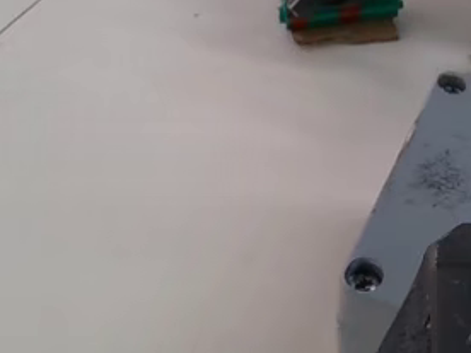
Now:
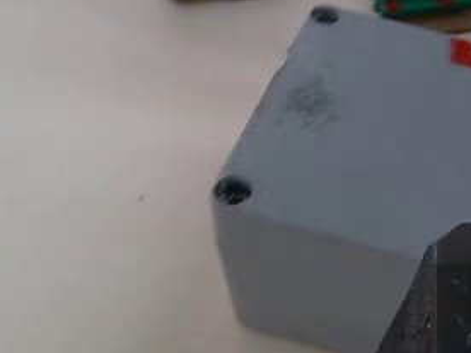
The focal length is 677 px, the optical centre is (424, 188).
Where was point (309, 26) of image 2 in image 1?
[436, 95]
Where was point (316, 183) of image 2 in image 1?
hidden
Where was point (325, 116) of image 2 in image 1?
[456, 194]
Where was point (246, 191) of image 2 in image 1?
[376, 275]
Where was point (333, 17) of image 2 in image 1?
[461, 86]
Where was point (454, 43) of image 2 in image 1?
out of view
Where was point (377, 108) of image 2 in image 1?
out of view
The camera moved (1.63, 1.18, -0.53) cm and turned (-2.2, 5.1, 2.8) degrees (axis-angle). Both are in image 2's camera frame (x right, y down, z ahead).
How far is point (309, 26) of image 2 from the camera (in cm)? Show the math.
Same point in image 1: (436, 95)
Lens distortion: small
With the camera's turn undone = (436, 95) rotated by (2.2, -5.1, -2.8) degrees = (370, 69)
Shift in x = 370 - 309 = 61 px
Pixels from centre = 370 - 424 = -54 px
Depth = (focal length * move right - pixels from centre * move ahead) / shift = (677 * 1.63 - (-54) * (-0.53)) / 61 = (1103.51 - 28.62) / 61 = 1074.89 / 61 = 17.6 cm
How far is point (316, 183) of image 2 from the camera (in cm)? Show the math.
Same point in image 1: hidden, so can't triangulate
Depth by eye ~ 14.2 cm
